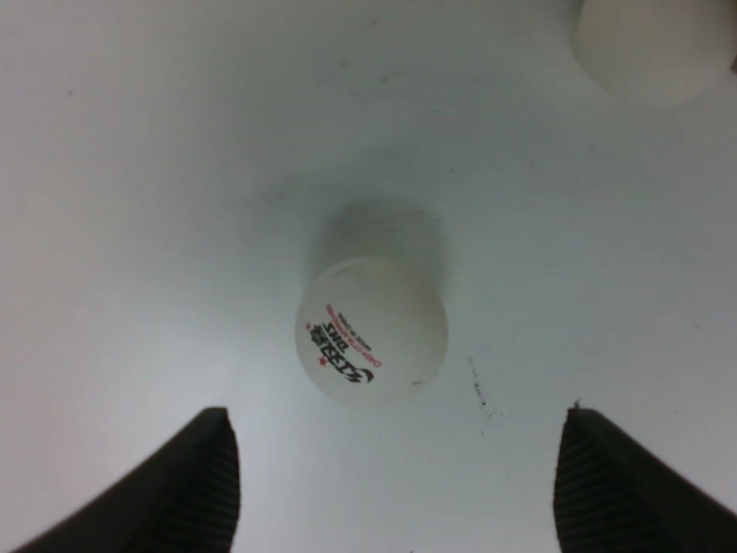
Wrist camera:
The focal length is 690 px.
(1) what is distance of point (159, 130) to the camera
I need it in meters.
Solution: 0.181 m
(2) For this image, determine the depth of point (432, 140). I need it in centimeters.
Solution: 19.1 cm
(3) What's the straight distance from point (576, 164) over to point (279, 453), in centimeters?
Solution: 11.8 cm
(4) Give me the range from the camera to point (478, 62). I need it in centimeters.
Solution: 19.0 cm
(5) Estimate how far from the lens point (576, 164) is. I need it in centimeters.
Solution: 19.8 cm
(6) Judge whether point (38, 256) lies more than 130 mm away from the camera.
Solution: Yes
